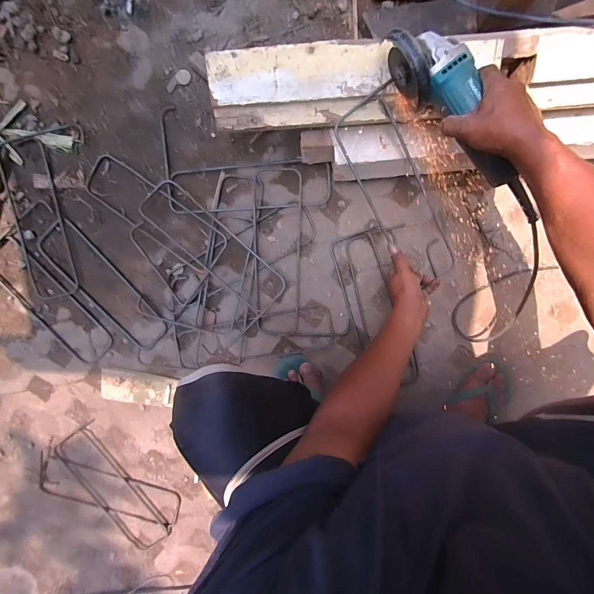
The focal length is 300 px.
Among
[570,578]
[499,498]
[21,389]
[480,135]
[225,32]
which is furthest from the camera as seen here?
[21,389]

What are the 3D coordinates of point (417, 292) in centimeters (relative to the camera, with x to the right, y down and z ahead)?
(20.8, -0.8, 52.2)

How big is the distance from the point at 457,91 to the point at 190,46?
0.536 metres

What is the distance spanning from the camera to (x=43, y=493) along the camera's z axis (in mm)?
773

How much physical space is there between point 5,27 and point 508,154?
0.966 m

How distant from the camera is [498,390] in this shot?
0.661m

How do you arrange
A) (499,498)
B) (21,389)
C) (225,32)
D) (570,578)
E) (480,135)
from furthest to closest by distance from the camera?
(21,389)
(225,32)
(480,135)
(499,498)
(570,578)

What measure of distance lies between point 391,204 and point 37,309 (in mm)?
843

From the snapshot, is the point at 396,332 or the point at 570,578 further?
the point at 396,332

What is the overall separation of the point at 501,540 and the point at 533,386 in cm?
58.5

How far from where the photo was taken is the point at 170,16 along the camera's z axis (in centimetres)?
62.0

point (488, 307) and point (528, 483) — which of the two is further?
point (488, 307)

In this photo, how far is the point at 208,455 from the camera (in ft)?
1.059

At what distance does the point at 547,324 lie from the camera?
653mm

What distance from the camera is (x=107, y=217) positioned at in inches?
26.82

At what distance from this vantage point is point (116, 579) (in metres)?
0.793

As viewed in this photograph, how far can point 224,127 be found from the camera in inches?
21.04

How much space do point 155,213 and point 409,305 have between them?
0.564 meters

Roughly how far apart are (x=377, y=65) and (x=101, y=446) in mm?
992

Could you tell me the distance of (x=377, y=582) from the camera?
0.176 m

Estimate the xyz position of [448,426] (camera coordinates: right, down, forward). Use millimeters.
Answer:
(194, 166, 389)

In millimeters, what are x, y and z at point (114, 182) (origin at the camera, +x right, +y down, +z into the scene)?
(-400, -250, 666)

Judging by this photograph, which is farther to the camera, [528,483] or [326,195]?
[326,195]
